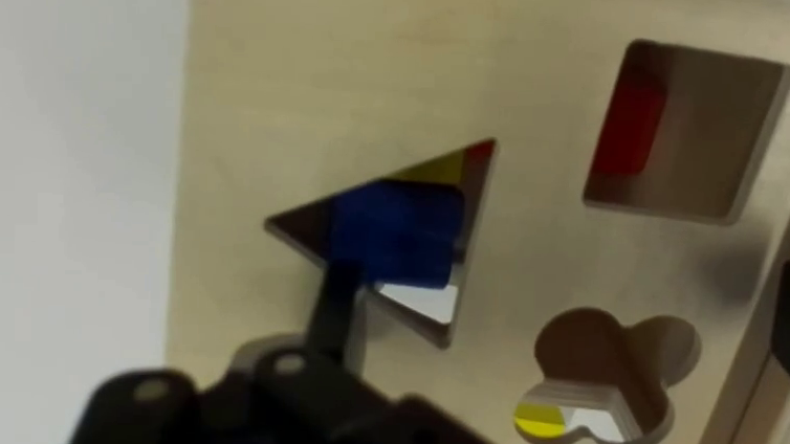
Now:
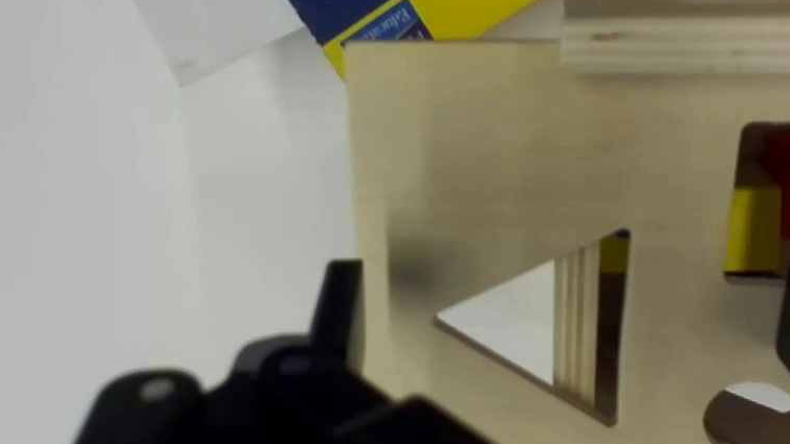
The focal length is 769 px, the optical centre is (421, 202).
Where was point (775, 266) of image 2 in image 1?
moved
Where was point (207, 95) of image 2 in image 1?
out of view
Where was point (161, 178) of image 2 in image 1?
out of view
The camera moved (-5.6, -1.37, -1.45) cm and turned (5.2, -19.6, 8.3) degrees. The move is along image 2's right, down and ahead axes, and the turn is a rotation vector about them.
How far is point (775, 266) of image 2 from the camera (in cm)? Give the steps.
In image 1: it moved, so can't triangulate
Estimated depth ≈ 17.2 cm
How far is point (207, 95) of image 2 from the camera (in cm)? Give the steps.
In image 1: out of view, so can't triangulate
Estimated depth ≈ 30.3 cm
